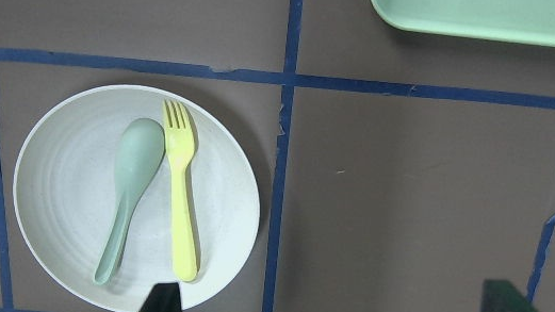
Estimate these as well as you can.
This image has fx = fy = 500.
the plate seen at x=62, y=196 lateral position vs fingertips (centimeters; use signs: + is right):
-21.2
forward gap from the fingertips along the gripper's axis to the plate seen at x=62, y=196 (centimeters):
25.3
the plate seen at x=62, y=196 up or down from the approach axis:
down
